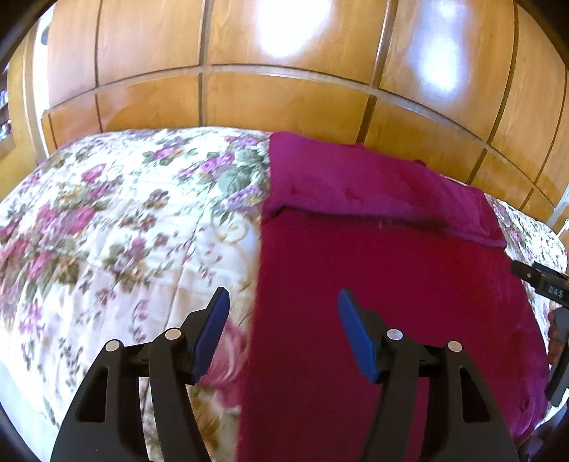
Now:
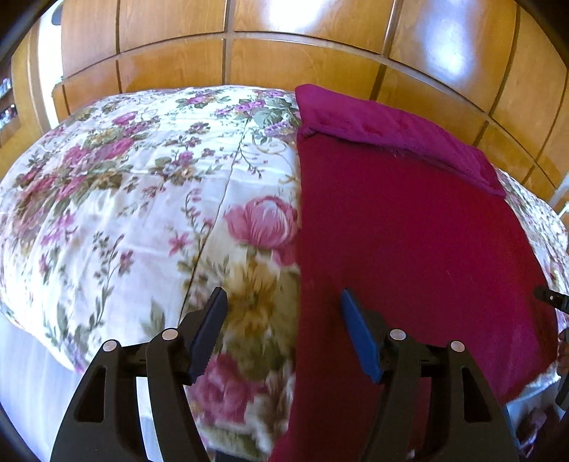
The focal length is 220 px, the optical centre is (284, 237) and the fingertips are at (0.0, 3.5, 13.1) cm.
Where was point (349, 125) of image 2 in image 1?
[325, 192]
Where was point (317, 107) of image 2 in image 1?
[289, 168]
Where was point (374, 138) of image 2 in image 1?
[355, 207]
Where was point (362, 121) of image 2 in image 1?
[342, 183]
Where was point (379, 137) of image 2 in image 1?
[361, 204]
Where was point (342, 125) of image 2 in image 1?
[317, 192]
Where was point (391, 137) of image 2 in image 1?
[376, 202]
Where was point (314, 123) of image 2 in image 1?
[283, 193]
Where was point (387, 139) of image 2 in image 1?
[371, 206]
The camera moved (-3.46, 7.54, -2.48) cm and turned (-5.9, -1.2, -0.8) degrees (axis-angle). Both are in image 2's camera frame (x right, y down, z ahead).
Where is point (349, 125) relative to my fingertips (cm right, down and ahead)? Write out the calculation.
Same point in image 1: (325, 192)
Lens distortion: too large to triangulate
Estimated depth ~ 25.6 cm
Right of the camera ~ 8.6 cm
Down from the camera ~ -14.8 cm
From the fingertips = (right, down, depth) - fingertips = (8.6, -14.8, 25.6) - (0.0, 3.5, 13.1) = (8.6, -18.3, 12.5) cm
Is that point where the fingertips would close? no
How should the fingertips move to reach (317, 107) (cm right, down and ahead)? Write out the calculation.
Same point in image 1: (289, 168)
Lens distortion: too large to triangulate
Estimated depth ~ 27.3 cm
Right of the camera ~ 4.7 cm
Down from the camera ~ -18.5 cm
From the fingertips = (right, down, depth) - fingertips = (4.7, -18.5, 27.3) - (0.0, 3.5, 13.1) = (4.7, -22.0, 14.2) cm
Is that point where the fingertips would close? no
